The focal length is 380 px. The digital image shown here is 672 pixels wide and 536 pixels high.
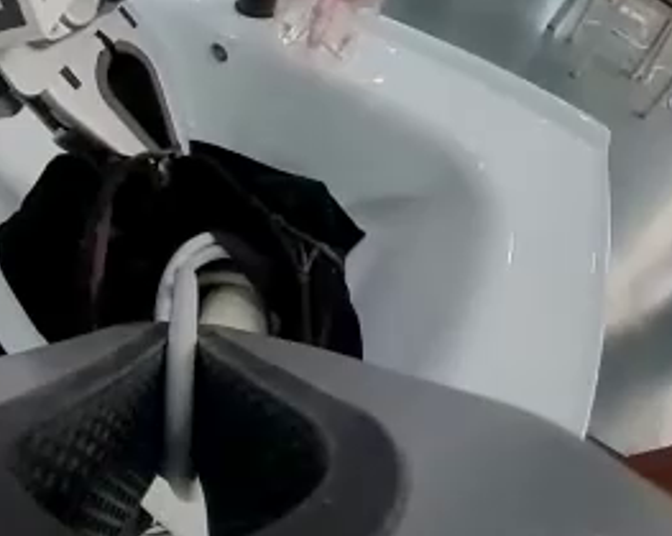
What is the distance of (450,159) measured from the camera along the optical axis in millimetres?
298

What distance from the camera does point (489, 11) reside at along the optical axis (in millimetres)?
1542

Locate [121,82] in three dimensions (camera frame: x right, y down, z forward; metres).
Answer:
(-0.119, -0.102, 0.177)

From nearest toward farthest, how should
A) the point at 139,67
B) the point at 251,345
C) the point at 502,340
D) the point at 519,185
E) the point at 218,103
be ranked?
the point at 251,345, the point at 139,67, the point at 502,340, the point at 519,185, the point at 218,103

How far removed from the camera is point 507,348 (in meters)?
0.227

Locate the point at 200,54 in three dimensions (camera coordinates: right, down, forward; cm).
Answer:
(-12.1, -20.2, 31.4)

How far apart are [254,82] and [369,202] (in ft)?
0.494

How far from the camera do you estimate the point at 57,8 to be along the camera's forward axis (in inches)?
3.50

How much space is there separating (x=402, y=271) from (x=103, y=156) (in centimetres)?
22.4

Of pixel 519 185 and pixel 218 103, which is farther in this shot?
pixel 218 103

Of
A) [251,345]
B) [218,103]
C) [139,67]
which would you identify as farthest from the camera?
[218,103]

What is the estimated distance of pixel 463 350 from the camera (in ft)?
0.727

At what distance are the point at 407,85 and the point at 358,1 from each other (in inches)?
3.34

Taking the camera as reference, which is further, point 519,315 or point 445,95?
point 445,95

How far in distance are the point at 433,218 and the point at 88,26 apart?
271 millimetres

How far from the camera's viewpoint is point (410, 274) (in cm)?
29.7

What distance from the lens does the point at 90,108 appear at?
0.143 m

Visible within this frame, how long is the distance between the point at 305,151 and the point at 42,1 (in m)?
0.275

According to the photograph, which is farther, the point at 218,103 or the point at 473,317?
the point at 218,103

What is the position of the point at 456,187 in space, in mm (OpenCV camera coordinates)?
(91, -55, 298)

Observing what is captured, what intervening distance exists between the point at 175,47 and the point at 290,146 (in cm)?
15.7

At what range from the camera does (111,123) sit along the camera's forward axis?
0.514 feet

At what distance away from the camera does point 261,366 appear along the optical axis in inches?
3.89
